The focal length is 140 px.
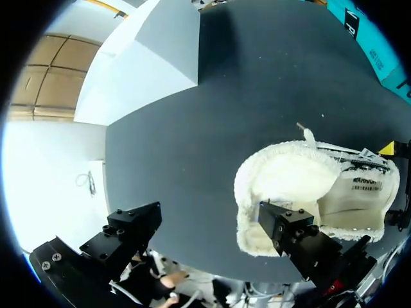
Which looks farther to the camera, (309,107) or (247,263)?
(247,263)

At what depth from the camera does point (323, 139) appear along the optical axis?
13.2cm

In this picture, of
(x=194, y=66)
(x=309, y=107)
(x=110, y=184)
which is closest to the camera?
(x=309, y=107)

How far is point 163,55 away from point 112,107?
201mm

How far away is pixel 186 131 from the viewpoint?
8.71 inches

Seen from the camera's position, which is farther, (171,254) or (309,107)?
(171,254)

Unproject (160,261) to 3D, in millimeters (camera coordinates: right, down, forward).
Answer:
(-608, 1306, 1257)

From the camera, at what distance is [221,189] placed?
0.194 m

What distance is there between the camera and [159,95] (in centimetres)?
23.5

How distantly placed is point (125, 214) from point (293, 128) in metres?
0.199

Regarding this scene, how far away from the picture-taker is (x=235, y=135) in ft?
0.610

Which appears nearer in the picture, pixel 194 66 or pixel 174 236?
pixel 194 66

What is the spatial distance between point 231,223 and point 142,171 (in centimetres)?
20.9

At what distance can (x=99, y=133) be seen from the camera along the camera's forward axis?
91.9cm

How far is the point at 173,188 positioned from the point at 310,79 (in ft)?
0.954

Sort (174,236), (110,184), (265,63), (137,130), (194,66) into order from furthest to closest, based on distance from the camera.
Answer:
1. (110,184)
2. (137,130)
3. (174,236)
4. (194,66)
5. (265,63)

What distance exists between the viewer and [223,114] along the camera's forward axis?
0.636 ft

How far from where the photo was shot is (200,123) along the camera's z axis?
210 millimetres

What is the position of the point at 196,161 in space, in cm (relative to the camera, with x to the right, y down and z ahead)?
(-1.9, 0.7, 21.2)

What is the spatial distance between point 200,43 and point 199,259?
0.444 m

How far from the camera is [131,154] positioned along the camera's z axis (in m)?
0.293

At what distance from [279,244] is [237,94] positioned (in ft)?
0.626

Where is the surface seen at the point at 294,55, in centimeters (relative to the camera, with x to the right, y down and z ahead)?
(13.8, -16.4, 14.0)
